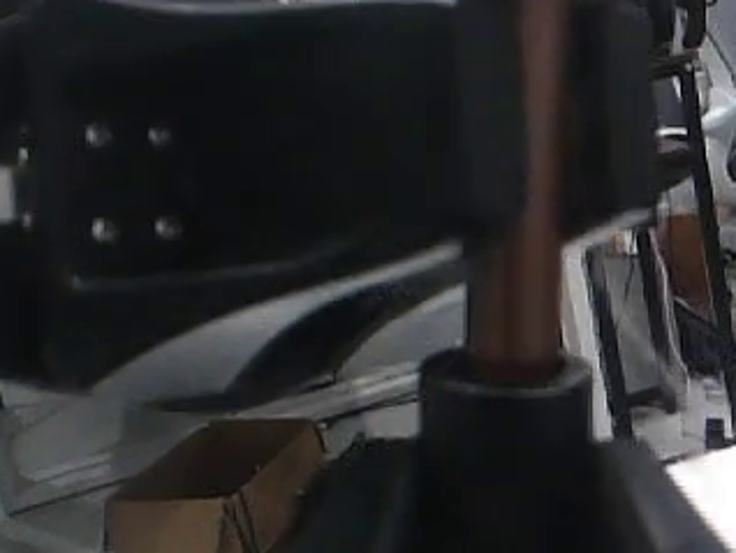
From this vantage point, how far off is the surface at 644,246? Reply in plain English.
The camera sees the surface at 644,246 at a depth of 245.4 cm.
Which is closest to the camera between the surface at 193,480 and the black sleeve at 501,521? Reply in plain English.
Depth-wise, of the surface at 193,480 and the black sleeve at 501,521, the nearer is the black sleeve at 501,521.
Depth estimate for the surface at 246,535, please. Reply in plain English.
In camera coordinates, the surface at 246,535 has a depth of 204.1 cm.
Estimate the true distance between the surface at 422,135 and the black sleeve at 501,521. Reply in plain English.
Measured in 3D, the distance from the surface at 422,135 to the black sleeve at 501,521 is 3.7 cm.
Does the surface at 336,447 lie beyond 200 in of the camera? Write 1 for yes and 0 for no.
0
